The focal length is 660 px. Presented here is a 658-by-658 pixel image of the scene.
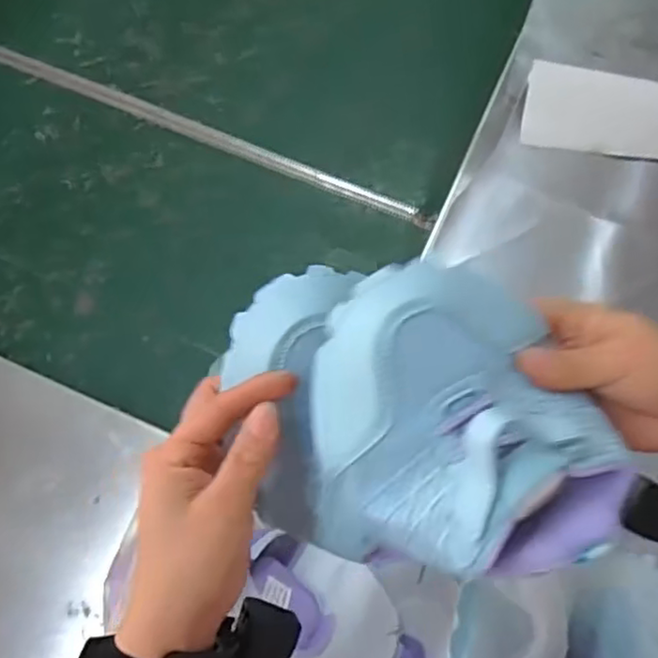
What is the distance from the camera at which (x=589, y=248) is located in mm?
664

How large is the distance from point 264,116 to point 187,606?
628 millimetres

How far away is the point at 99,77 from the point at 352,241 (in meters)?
0.38

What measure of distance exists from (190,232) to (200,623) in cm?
49.7

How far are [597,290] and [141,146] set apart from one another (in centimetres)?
52.5

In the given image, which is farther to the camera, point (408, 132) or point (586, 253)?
point (408, 132)

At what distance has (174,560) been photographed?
290 mm

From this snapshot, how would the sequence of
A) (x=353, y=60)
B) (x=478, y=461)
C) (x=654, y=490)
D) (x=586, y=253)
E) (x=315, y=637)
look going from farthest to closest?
(x=353, y=60), (x=586, y=253), (x=315, y=637), (x=654, y=490), (x=478, y=461)

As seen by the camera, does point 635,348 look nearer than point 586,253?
Yes

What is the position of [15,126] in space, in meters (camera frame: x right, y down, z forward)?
(-0.367, -0.236, 0.793)

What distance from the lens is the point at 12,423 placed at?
0.63 metres

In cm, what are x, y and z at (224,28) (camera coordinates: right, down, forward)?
(-12.7, -36.7, 83.2)

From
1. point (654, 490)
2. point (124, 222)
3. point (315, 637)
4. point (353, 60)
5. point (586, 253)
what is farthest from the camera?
point (353, 60)

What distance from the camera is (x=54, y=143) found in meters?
0.78

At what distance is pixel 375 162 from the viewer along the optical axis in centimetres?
76.5

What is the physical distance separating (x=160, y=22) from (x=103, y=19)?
0.07m

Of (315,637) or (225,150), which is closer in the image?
(315,637)

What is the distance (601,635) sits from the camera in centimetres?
44.0

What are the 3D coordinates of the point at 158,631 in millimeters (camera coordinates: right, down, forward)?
(-76, 135, 288)

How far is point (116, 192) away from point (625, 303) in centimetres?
55.4

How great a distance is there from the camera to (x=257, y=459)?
302 mm

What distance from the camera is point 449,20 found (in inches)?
33.16

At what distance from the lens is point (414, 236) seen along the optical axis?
0.71m
